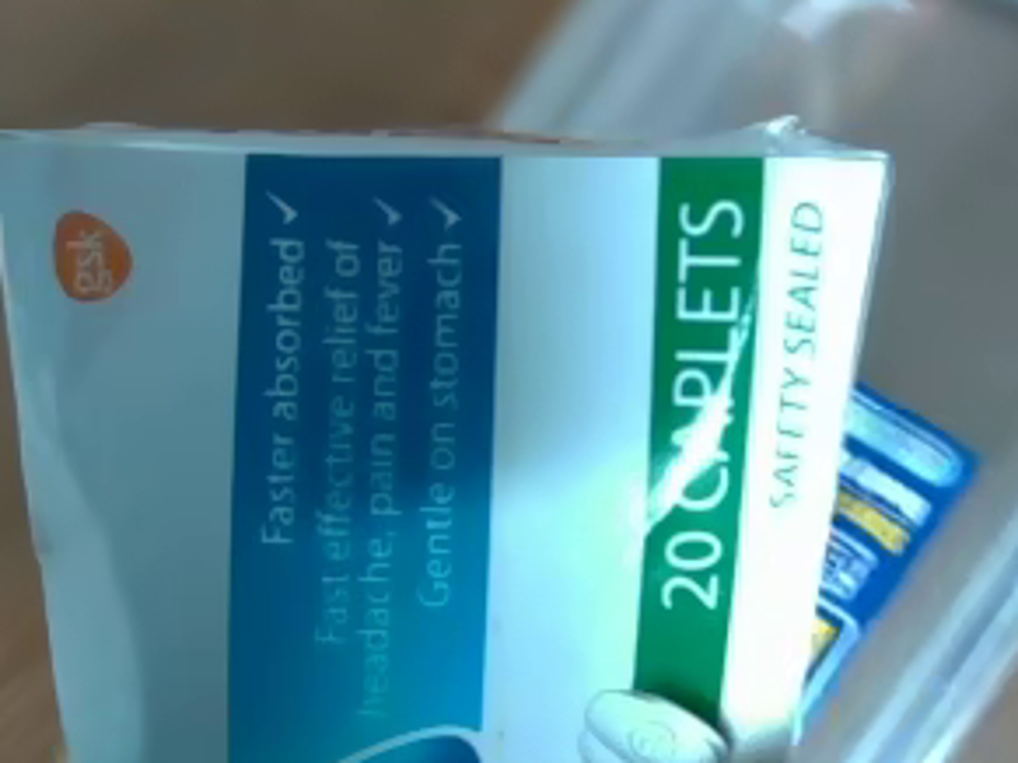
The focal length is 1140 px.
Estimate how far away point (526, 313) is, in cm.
6.3
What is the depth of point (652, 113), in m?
0.33
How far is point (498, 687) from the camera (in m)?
0.07
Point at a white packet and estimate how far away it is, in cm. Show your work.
Location: (435, 372)
Opposite edges: (47, 591), (813, 591)
Apparent size = 813 - 47 = 766 px
True size ≈ 4.5 cm
Depth = focal length × true size / apparent size = 1140 × 4.5 / 766 = 6.7 cm
